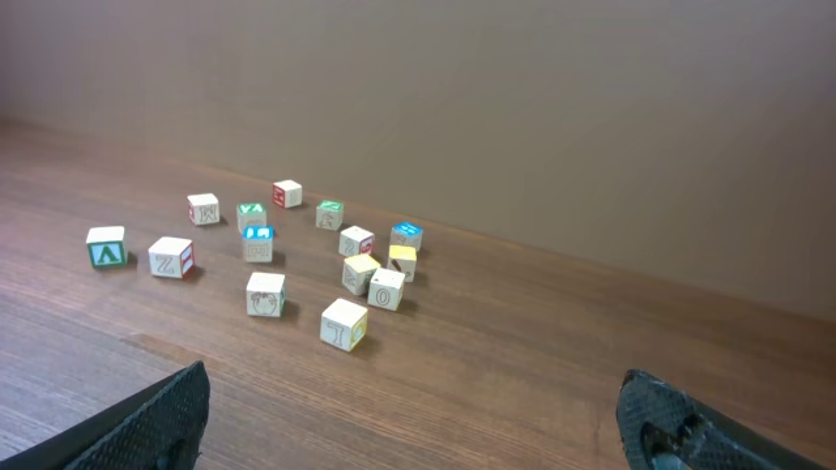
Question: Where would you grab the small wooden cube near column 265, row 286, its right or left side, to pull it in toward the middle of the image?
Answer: right

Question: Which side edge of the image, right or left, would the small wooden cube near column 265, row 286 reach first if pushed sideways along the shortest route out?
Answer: left

